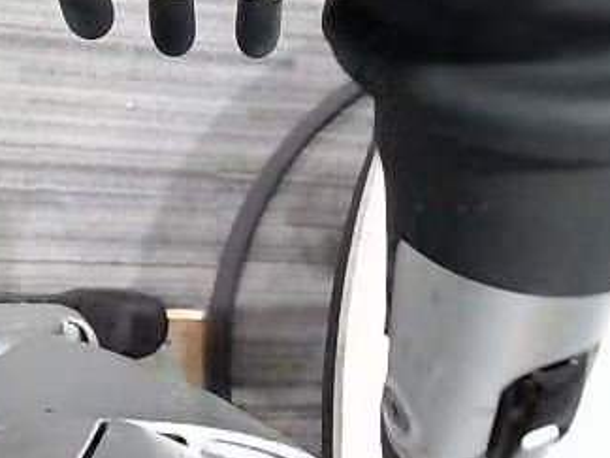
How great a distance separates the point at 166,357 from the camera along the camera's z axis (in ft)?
1.71

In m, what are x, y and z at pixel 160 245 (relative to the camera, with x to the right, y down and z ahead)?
(-0.138, 0.016, 0.532)

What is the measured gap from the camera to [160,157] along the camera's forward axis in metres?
0.54

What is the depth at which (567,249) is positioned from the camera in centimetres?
6.8

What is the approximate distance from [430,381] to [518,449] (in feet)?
0.05

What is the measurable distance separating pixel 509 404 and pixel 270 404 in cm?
48.2

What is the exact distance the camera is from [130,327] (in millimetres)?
501

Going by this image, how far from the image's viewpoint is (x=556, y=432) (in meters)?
0.09

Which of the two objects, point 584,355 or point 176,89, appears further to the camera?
point 176,89

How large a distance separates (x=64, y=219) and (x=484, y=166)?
509 millimetres

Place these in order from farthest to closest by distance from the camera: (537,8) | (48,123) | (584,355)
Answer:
(48,123) → (584,355) → (537,8)

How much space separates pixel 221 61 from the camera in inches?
22.33

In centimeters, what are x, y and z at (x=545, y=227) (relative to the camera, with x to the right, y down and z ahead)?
(2.6, 0.0, 6.7)

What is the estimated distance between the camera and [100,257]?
0.52 metres

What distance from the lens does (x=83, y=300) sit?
49.9 cm

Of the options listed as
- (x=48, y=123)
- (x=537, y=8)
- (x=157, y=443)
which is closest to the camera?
(x=537, y=8)

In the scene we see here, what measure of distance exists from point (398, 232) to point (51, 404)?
12.0cm

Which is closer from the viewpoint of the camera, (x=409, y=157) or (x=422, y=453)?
(x=409, y=157)

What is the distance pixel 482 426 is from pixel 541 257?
0.03 meters

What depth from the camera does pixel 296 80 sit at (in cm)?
58.7

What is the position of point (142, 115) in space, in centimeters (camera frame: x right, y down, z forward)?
(-16.1, -11.2, 54.0)

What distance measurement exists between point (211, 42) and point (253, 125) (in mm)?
97
